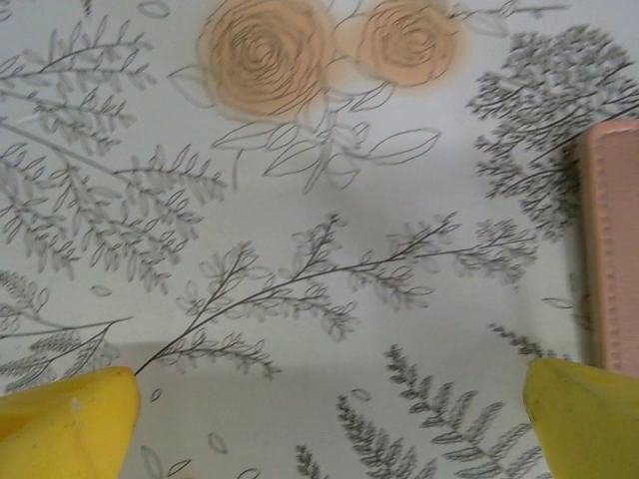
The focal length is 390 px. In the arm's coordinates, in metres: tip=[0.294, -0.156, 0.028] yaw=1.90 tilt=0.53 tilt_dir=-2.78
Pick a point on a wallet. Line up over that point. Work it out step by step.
Wallet: pixel (609, 155)
Spot straight below the gripper: (331, 367)
Error right in the image ≈ 0.075 m
Error up in the image ≈ 0.057 m
Image right, in the arm's axes = (cos(yaw), sin(yaw)) = (cos(1.90), sin(1.90)) = (-0.323, 0.946)
Image up, in the arm's axes = (-sin(yaw), cos(yaw)) = (-0.946, -0.323)
Move = error right * image right + error up * image up = 0.075 * (-0.323, 0.946) + 0.057 * (-0.946, -0.323) = (-0.078, 0.053) m
Target = tip + move = (0.294, -0.156) + (-0.078, 0.053) = (0.216, -0.103) m
Length of the move = sqrt((-0.078)^2 + 0.053^2) = 0.094 m
Lined up already (within 0.02 m)? 0.094 >= 0.02, so no
